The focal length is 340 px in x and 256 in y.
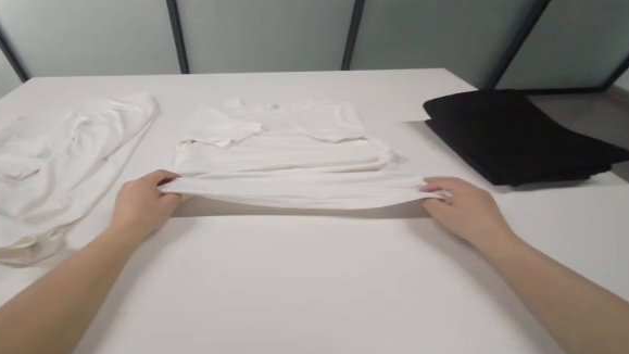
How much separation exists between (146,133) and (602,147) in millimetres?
777

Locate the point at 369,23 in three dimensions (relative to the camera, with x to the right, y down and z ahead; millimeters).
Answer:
(302, -1184, 2004)

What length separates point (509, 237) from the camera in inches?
16.61

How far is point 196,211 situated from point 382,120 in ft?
1.57

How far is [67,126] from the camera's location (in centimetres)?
59.6

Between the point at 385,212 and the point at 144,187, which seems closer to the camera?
the point at 144,187

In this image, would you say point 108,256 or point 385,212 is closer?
point 108,256

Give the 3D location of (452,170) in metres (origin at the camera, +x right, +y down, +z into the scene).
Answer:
(0.219, -0.017, 0.614)

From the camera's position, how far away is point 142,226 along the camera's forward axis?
1.257 feet

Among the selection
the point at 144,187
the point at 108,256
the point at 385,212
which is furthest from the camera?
the point at 385,212

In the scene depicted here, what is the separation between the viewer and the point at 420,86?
35.99 inches

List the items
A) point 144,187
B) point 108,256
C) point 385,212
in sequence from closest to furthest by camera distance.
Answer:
point 108,256, point 144,187, point 385,212

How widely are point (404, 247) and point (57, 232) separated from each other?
0.44 metres

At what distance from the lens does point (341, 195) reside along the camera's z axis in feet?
1.60

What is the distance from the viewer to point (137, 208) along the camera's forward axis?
1.257ft

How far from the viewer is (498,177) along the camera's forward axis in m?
0.60

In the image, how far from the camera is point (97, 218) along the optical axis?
1.427 feet

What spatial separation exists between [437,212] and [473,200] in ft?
0.15

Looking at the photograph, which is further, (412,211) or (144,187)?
(412,211)

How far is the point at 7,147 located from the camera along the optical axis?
51.7 centimetres

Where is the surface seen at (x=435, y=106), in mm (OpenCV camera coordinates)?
(234, -190, 731)

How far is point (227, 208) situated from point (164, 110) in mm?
422

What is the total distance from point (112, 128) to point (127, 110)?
95mm
